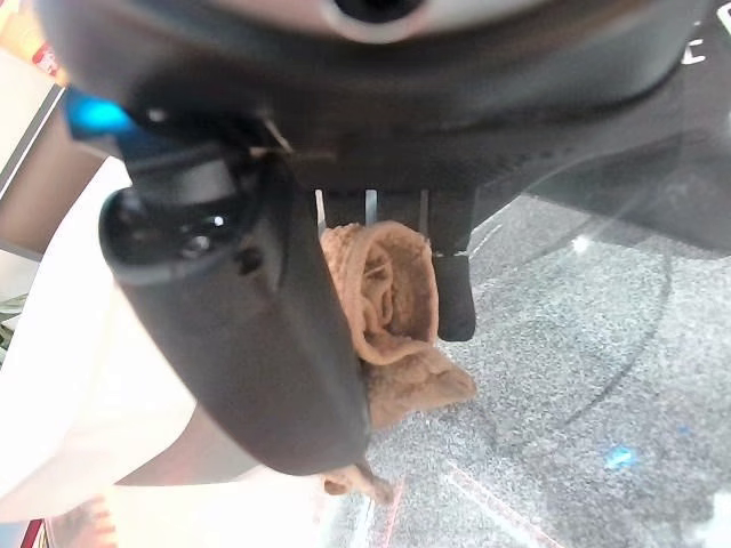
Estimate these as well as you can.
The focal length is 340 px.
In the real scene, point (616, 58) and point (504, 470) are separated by 46 centimeters, point to point.
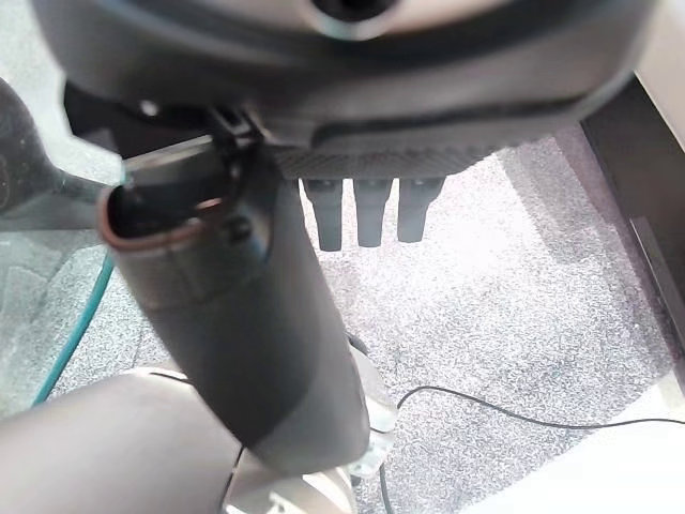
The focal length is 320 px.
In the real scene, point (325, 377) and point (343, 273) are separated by 53 centimeters, point to point.
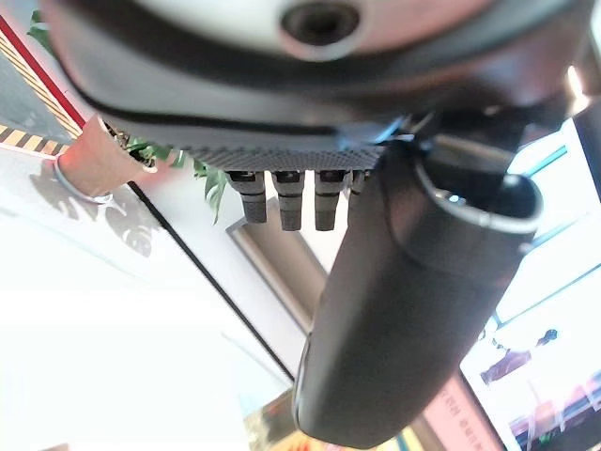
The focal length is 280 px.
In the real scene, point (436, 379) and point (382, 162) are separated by 5 centimeters, point to point.
